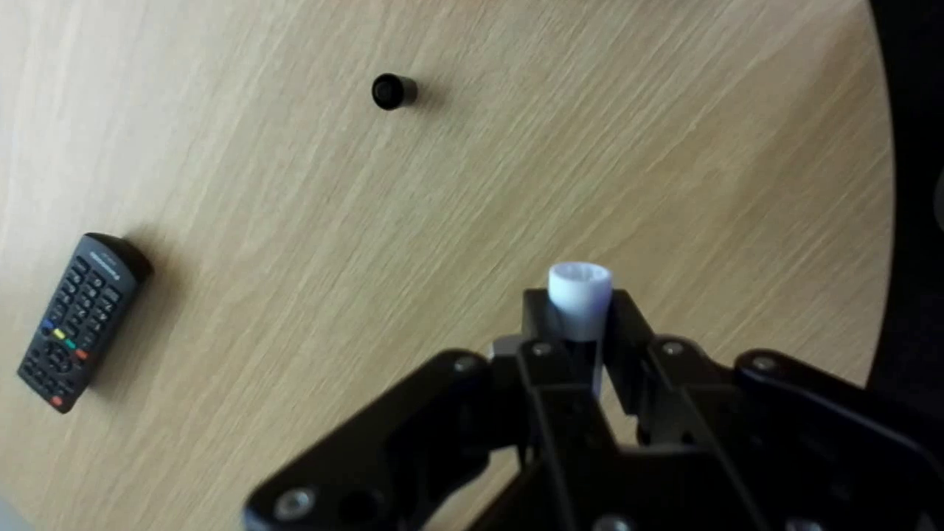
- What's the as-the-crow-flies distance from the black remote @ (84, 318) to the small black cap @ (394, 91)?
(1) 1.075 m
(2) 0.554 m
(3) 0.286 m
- 3
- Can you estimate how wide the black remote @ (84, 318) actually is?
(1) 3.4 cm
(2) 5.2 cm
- 2
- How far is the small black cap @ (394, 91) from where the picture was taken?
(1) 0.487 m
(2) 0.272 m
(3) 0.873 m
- 2
